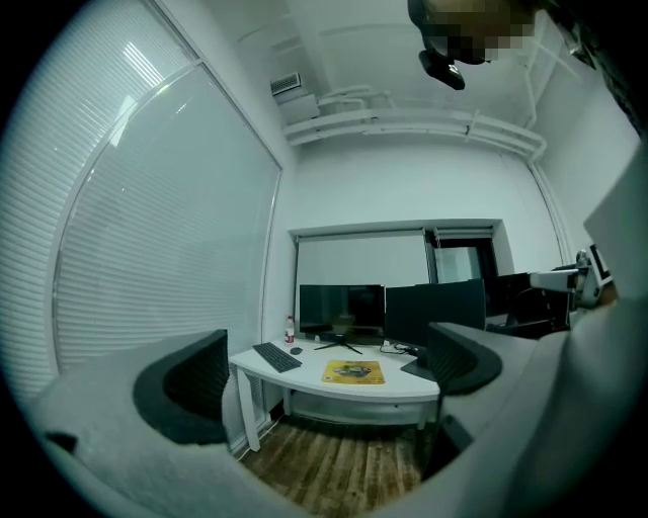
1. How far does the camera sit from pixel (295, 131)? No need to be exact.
Around 134 cm.
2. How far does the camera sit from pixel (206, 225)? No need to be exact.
Around 68 cm.
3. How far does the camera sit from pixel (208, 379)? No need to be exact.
Around 7 cm.
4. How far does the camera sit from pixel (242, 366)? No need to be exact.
Around 65 cm.
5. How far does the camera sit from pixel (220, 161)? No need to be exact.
Around 72 cm.
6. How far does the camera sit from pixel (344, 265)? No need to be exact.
Around 143 cm.
